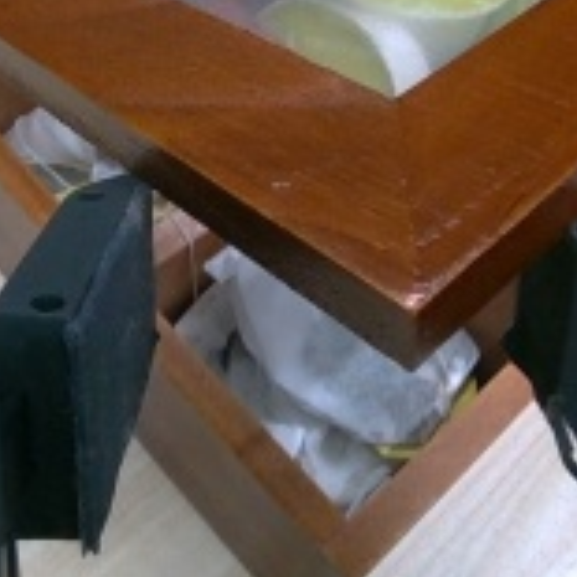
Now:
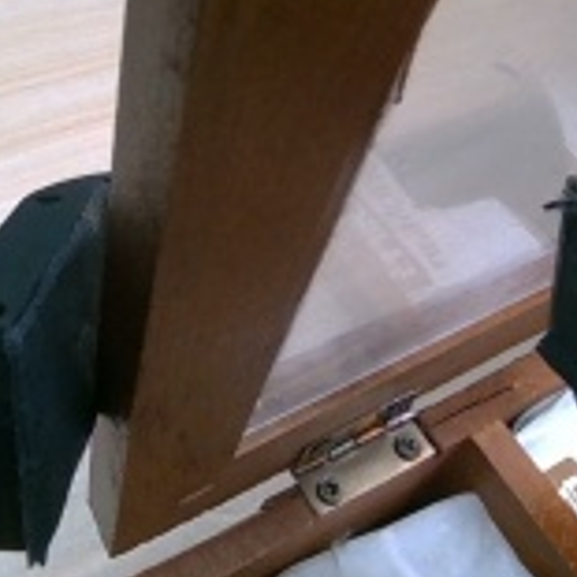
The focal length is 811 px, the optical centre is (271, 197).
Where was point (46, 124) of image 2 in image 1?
out of view
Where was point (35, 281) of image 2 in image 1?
on the gripper
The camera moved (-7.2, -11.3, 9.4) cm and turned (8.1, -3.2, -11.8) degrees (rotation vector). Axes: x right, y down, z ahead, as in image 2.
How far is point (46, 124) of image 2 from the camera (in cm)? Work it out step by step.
Same point in image 1: out of view, so can't triangulate
Estimated depth ≈ 23.7 cm
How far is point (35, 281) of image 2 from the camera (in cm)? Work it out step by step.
Same point in image 1: it moves with the camera, so can't triangulate
Estimated depth ≈ 7.3 cm
